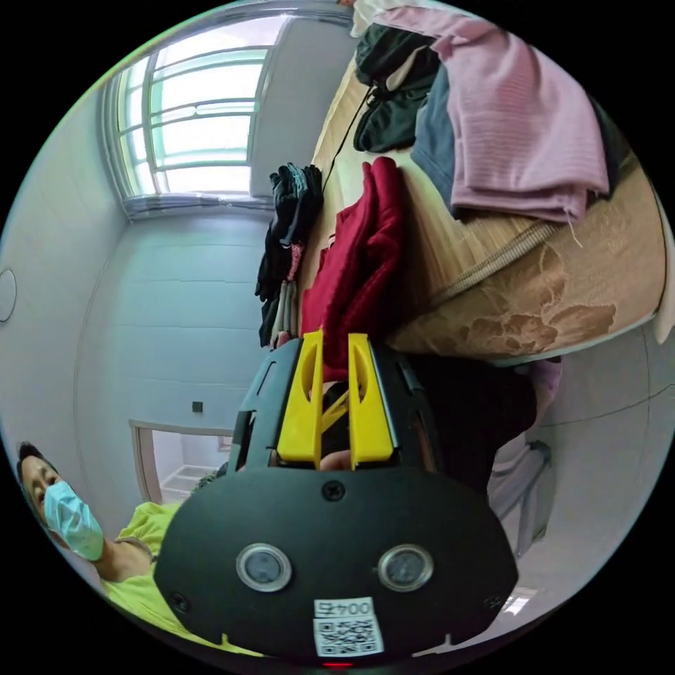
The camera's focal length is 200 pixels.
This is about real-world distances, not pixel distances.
[INFO] direct distance pixel x=197, y=210–pixel x=216, y=414: 277 cm
[INFO] lens-to-pixel x=254, y=268 distance: 224 cm
[INFO] farther one between pixel x=185, y=317 and pixel x=369, y=474: pixel x=185, y=317
[INFO] pixel x=219, y=337 depth from viewpoint: 190 cm
[INFO] pixel x=216, y=414 camera depth: 169 cm
[INFO] viewer distance to pixel x=197, y=210: 199 cm
[INFO] range to pixel x=217, y=426: 166 cm
